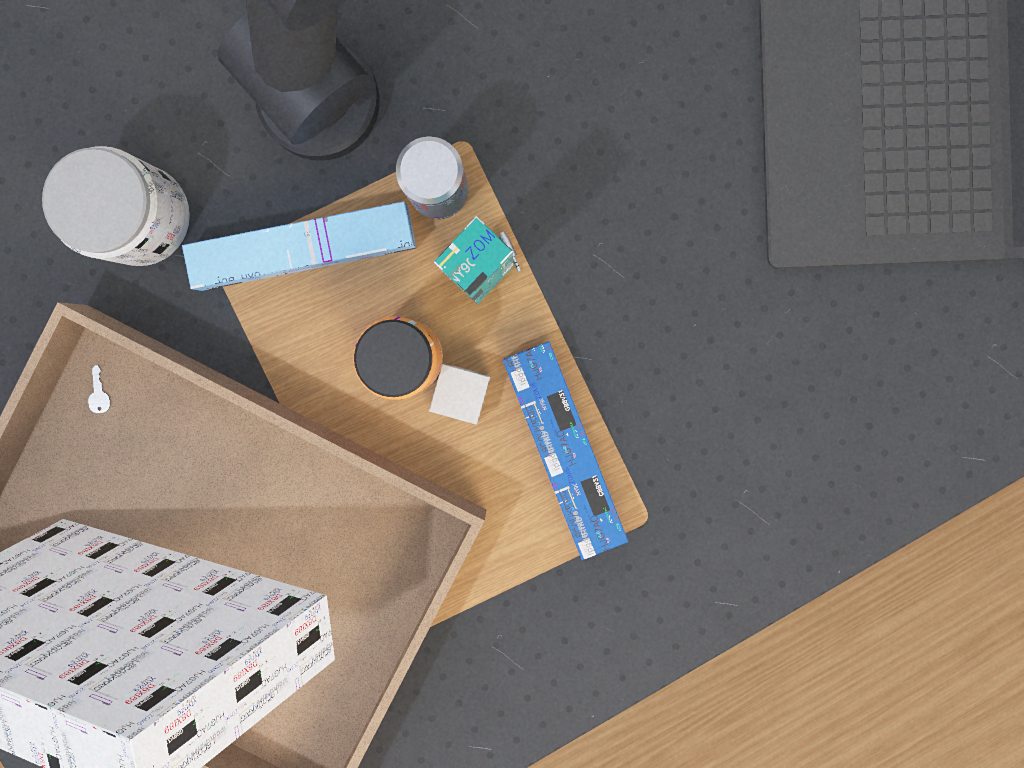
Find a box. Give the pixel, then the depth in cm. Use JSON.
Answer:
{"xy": [565, 450], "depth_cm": 112.2}

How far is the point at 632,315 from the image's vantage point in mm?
1157

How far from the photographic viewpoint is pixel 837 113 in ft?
3.74

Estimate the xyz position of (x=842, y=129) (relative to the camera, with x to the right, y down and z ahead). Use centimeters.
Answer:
(29.0, -22.3, 114.0)

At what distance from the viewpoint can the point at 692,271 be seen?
115.6 centimetres

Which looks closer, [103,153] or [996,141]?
[103,153]

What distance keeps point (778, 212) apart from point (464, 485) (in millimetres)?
368

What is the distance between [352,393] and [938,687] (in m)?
1.06

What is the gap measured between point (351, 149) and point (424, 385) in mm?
234

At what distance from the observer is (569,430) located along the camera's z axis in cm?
112.1

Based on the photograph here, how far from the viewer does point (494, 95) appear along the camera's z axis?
1151 mm

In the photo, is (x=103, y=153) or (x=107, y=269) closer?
(x=103, y=153)

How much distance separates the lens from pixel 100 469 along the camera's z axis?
3.800 ft

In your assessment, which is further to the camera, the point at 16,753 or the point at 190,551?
the point at 190,551

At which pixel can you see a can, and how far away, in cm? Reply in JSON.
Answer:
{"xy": [432, 177], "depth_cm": 101.9}

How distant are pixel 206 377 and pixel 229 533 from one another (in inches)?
6.14

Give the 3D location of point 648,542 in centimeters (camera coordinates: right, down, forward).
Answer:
(12.2, 14.2, 116.3)

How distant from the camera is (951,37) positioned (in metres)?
1.14

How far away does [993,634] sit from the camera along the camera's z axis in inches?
70.67
